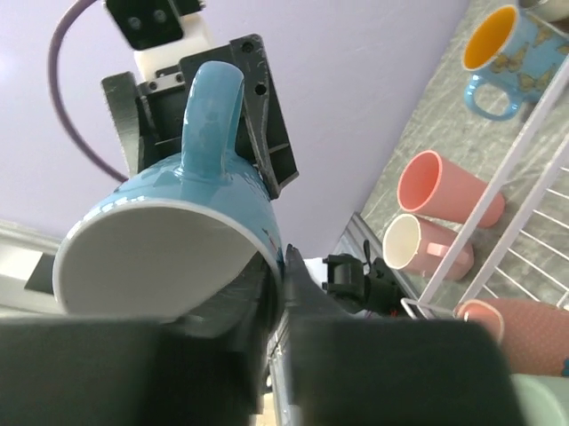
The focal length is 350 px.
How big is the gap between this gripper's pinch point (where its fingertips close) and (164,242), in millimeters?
53

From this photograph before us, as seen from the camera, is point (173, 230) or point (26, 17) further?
point (26, 17)

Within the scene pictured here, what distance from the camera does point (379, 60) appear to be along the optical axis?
75.2cm

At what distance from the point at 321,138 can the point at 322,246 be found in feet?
0.932

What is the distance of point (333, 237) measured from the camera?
0.914m

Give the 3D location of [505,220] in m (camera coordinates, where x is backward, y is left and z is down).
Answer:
(-0.477, -0.295, 0.013)

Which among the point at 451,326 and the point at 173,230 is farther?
the point at 173,230

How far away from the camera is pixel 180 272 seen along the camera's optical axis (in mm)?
165

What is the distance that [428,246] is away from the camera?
0.456 metres

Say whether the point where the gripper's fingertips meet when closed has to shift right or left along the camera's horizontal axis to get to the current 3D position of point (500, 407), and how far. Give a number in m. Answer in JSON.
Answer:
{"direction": "right", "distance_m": 0.023}

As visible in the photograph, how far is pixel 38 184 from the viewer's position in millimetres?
751

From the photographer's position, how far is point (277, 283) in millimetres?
101

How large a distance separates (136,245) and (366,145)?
0.738 metres

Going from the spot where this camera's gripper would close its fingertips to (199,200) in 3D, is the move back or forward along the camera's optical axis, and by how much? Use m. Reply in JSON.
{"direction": "back", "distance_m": 0.037}

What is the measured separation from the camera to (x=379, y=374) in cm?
3.0

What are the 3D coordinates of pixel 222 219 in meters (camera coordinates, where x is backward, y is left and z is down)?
(-0.111, 0.022, 0.003)

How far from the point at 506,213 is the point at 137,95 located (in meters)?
0.477

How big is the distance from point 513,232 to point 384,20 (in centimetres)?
53.2

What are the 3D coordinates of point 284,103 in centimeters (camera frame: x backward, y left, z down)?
(-76.0, 1.6, -23.5)

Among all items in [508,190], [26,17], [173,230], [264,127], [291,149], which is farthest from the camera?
[26,17]

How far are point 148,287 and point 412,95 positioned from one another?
0.779 meters

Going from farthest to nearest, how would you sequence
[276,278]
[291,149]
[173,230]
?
[291,149]
[173,230]
[276,278]

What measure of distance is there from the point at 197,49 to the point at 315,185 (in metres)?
0.607

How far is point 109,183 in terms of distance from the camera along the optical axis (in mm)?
772

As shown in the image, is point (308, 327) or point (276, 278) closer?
point (308, 327)

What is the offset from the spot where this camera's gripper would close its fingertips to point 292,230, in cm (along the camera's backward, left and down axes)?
(-73.9, -1.0, 3.0)

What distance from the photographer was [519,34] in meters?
0.417
